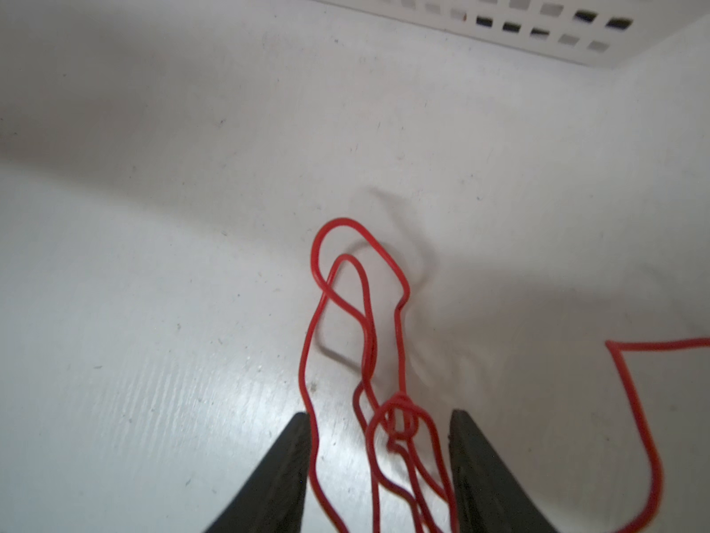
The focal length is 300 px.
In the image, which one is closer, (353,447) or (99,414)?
(353,447)

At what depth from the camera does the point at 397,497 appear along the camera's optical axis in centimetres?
12.5

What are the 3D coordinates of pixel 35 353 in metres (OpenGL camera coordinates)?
(-0.167, -0.043, -0.174)

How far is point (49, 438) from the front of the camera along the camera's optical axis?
167 millimetres

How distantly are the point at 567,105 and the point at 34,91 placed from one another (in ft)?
0.944

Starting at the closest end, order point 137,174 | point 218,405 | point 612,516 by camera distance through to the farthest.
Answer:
point 612,516
point 218,405
point 137,174

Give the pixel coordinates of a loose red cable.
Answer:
(397, 429)

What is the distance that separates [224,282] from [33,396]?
0.119 meters

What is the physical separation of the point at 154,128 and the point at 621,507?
265mm

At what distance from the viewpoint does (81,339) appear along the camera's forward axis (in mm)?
168

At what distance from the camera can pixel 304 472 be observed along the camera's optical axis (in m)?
0.091

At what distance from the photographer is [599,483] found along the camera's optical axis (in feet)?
0.354

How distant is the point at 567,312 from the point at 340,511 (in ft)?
0.403

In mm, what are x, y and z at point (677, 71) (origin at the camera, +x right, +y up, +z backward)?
(133, 76, -110)

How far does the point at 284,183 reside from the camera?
147 mm

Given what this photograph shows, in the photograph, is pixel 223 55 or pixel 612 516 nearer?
pixel 612 516

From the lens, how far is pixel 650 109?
0.112 m

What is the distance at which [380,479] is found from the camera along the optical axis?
0.126 m
